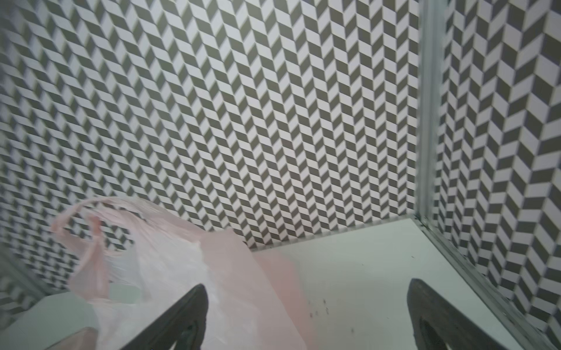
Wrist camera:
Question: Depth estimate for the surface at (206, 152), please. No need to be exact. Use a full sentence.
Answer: The distance between the lens and the surface at (206, 152) is 18 in.

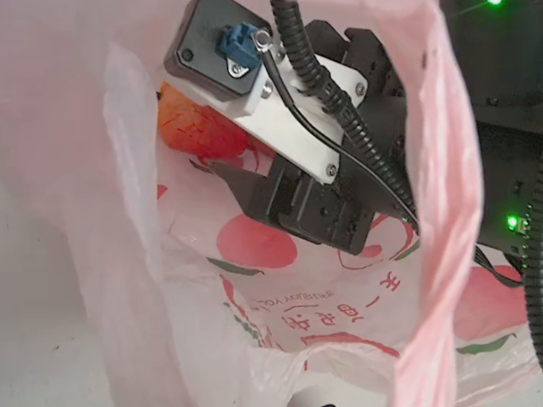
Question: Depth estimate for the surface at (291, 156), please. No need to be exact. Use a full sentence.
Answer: The distance between the lens and the surface at (291, 156) is 10 in.

